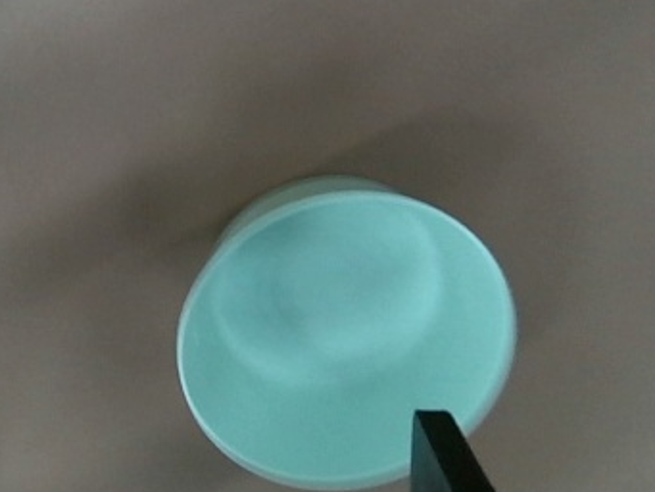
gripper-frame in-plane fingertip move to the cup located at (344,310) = right 5.3 centimetres; down 2.3 centimetres
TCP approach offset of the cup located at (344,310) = 14.9 centimetres
